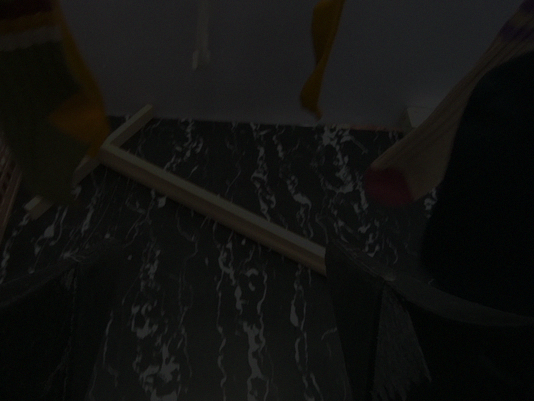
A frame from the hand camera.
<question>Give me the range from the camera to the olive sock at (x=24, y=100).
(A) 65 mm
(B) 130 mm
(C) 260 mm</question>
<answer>C</answer>
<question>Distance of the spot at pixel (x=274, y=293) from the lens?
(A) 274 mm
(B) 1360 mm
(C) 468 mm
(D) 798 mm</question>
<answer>C</answer>
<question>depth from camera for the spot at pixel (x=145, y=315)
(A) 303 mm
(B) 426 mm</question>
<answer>B</answer>
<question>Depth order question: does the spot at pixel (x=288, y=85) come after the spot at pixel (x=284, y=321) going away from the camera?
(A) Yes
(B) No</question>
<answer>A</answer>
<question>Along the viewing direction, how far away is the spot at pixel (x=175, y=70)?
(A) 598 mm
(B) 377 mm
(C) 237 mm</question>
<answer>A</answer>
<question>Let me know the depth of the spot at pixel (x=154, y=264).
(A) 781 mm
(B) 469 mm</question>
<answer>B</answer>
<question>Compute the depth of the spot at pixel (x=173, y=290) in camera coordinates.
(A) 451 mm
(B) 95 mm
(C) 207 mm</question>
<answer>A</answer>
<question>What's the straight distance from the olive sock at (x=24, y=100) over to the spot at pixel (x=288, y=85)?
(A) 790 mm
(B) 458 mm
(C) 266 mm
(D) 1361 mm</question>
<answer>B</answer>
